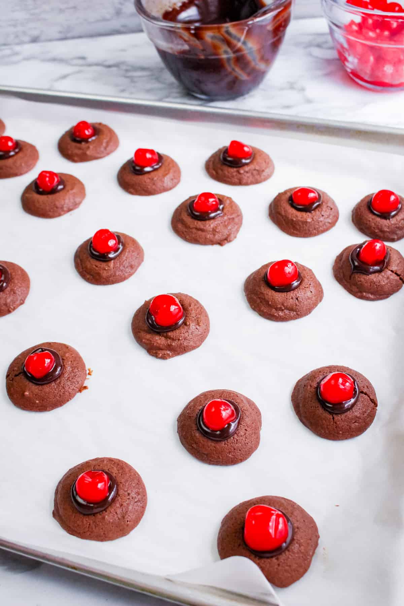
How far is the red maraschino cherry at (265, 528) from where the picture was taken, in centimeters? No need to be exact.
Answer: From the lens, the red maraschino cherry at (265, 528) is about 38 cm away.
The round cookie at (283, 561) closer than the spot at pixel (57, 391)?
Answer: Yep
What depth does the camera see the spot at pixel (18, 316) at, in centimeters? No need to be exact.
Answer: The camera sees the spot at pixel (18, 316) at a depth of 50 cm.
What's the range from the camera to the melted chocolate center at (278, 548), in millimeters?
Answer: From the lens, the melted chocolate center at (278, 548) is about 379 mm away.
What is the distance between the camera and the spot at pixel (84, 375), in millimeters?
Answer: Seen from the camera, the spot at pixel (84, 375) lies at a depth of 462 mm.
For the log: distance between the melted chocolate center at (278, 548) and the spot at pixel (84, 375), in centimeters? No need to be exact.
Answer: Between the melted chocolate center at (278, 548) and the spot at pixel (84, 375), the distance is 15 cm.
